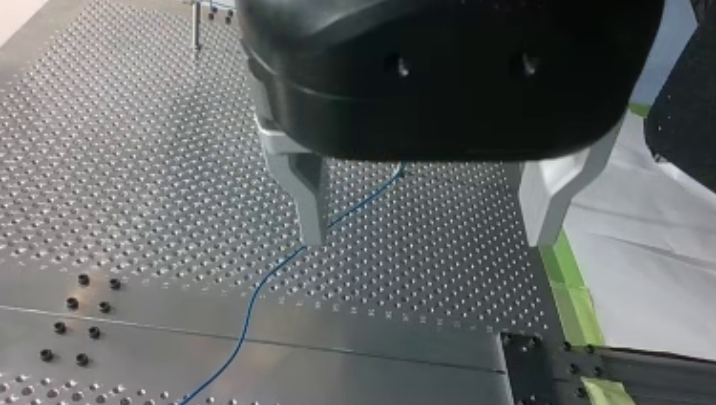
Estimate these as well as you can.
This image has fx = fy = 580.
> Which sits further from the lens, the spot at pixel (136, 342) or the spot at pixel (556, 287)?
the spot at pixel (556, 287)
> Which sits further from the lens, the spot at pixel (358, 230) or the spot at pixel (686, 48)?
the spot at pixel (686, 48)
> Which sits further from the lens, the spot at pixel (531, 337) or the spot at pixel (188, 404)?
the spot at pixel (531, 337)
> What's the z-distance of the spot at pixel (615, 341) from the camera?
68.3 cm
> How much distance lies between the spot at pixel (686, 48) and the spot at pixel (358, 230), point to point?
73.0 cm
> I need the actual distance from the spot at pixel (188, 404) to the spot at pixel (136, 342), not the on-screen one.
8.2 cm
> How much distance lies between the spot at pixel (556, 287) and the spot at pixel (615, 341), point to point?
9.3 cm
